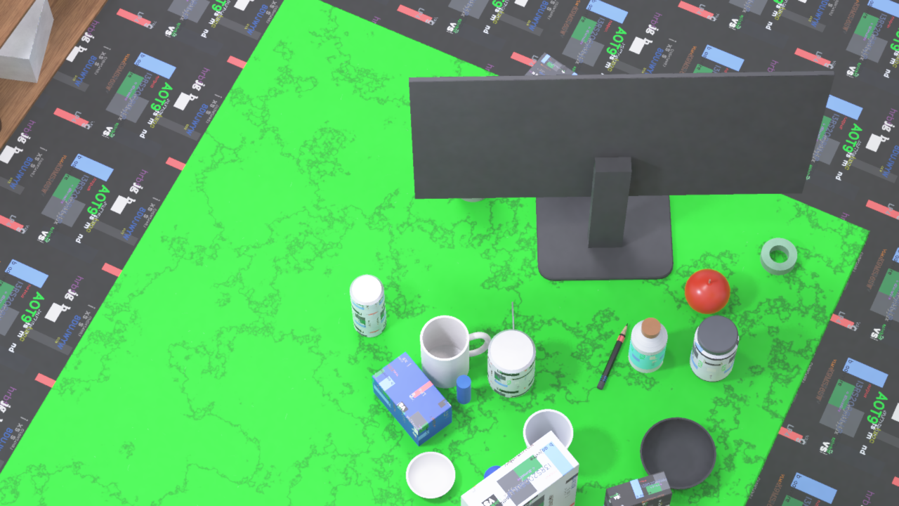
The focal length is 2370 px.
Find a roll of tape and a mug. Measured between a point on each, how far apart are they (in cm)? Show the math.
Roll of tape: pixel (781, 247), depth ≈ 384.3 cm
Mug: pixel (447, 350), depth ≈ 378.2 cm
Difference in the image plane ≈ 56.6 cm
Depth difference = 384.3 − 378.2 = 6.1 cm
Distance = √(difference in the image plane² + depth difference²) = √(56.6² + 6.1²) = 56.9 cm
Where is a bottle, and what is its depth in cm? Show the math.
Location: (647, 346)
Opposite edges: (630, 342), (665, 347)
Span in the image = √((665 − 630)² + (347 − 342)²) = 35 px
Real span ≈ 5.6 cm
Depth = focal length × real span ÷ span in the image = 2370 × 5.6 ÷ 35 = 379.2 cm
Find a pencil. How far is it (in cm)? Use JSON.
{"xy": [612, 359], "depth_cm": 376.6}
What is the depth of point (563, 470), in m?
3.45
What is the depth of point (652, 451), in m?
3.70
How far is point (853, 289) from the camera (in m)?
4.69
